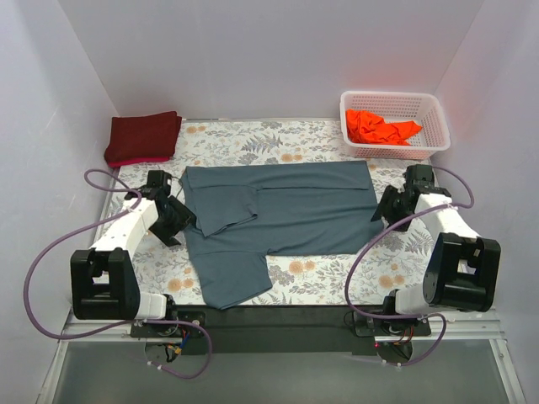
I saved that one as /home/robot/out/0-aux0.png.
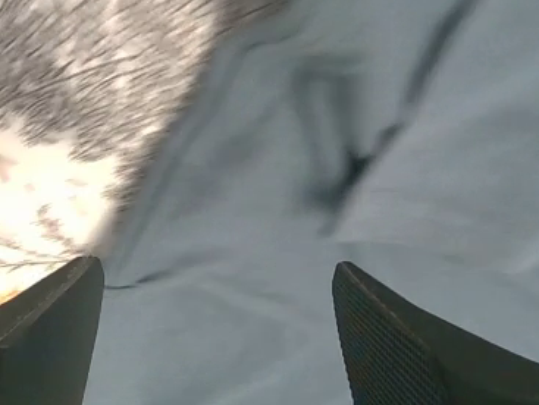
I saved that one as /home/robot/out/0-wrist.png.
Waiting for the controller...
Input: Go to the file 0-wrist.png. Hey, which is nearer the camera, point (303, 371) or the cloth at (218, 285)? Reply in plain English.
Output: The cloth at (218, 285) is closest.
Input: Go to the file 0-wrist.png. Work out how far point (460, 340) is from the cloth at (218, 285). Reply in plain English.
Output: About 0.137 meters, straight-line.
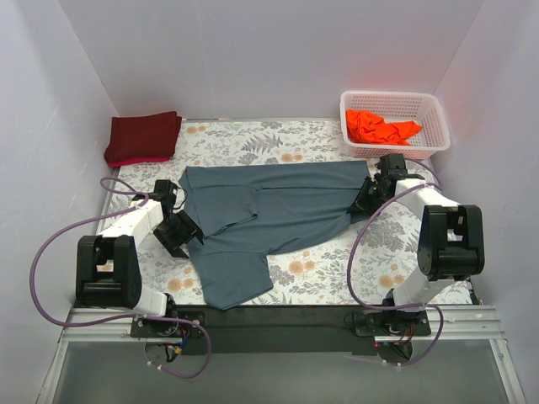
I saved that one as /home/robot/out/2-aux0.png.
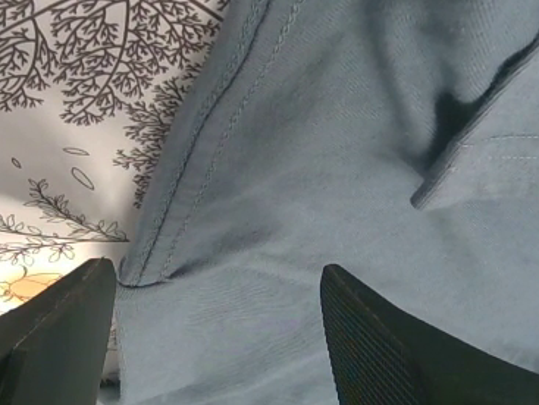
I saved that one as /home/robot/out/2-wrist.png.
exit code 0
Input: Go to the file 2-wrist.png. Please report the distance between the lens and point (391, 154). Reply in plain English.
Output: 0.143 meters or so.
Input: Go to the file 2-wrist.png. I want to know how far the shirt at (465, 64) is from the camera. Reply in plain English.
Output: 0.115 meters, roughly.
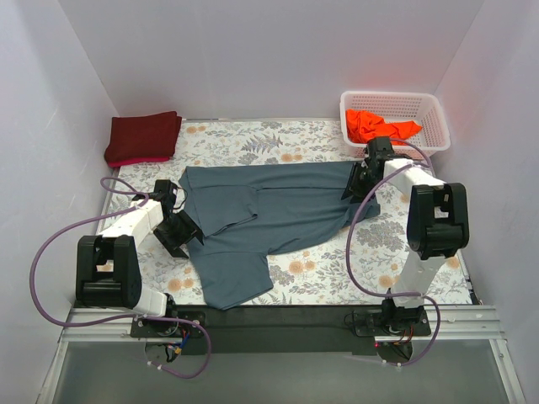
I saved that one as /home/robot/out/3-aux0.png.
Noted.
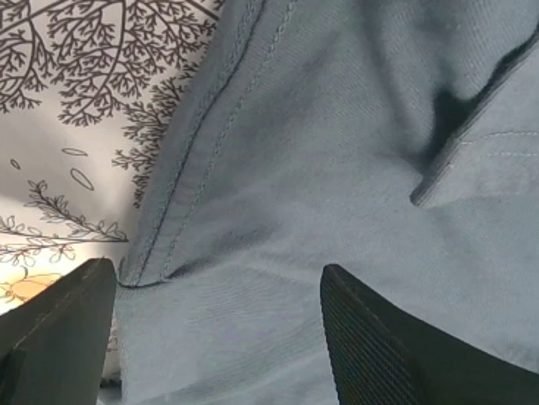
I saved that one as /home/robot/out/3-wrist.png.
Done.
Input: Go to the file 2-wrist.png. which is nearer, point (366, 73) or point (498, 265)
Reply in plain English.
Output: Point (366, 73) is in front.
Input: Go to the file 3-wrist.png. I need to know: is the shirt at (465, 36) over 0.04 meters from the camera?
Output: Yep.
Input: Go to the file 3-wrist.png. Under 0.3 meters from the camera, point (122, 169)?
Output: Yep.
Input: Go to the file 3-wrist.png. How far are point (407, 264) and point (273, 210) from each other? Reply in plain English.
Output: My estimate is 0.060 meters.
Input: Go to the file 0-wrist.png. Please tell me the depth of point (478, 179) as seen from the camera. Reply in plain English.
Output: The depth is 0.197 meters.
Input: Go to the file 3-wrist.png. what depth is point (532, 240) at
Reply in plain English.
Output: About 0.196 meters.
